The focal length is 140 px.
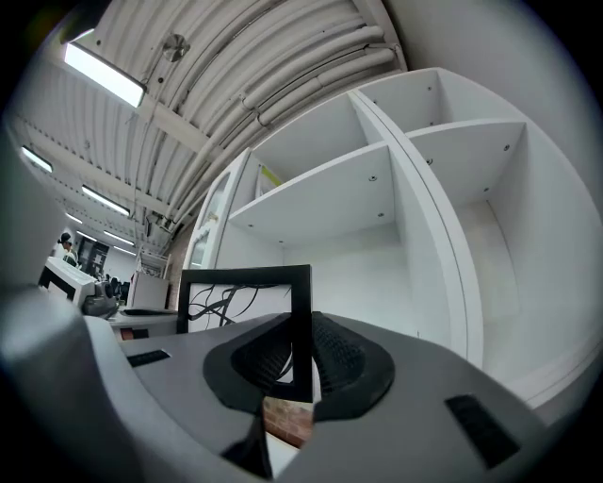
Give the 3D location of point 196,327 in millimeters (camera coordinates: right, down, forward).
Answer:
(-116, 95, 121)

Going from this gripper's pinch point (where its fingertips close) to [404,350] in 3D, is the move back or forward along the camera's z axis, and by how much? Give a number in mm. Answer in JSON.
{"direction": "back", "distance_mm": 59}

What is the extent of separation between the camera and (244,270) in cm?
12.5

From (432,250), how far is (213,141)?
58.98 inches

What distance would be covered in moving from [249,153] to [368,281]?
1.933 ft

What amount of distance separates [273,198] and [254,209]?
6.4 centimetres

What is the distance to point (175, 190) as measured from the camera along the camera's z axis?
6.146ft

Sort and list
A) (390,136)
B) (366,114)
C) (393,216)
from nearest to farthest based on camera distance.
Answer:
(390,136) → (366,114) → (393,216)

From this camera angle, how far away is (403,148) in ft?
0.48

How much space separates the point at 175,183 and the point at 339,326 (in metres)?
2.83

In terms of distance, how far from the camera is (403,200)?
18.8 cm

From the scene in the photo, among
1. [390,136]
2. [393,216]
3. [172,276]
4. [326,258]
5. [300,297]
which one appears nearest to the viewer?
[300,297]

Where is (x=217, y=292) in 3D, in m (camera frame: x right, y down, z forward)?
(-0.085, 0.052, 0.126)

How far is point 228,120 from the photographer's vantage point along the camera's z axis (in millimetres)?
818

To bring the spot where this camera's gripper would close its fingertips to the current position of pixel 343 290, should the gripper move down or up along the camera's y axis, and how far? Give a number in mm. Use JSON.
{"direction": "down", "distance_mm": 79}

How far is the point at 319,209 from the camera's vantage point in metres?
0.31

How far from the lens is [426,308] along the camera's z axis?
5.92 inches

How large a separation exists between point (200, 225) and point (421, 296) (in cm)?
68.3

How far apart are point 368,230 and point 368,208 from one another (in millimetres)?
97

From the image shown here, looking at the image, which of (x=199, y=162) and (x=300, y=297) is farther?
(x=199, y=162)

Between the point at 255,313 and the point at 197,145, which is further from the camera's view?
the point at 197,145

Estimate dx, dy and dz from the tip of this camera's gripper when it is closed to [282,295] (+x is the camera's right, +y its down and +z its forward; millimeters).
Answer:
(-10, -6, 10)

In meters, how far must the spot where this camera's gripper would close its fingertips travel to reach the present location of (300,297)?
0.01

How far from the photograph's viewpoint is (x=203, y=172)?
4.694 feet

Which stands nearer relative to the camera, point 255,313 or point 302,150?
point 255,313

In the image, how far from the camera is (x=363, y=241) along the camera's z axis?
14.89 inches

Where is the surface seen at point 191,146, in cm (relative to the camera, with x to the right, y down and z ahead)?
(-116.2, -99.7, 111.3)
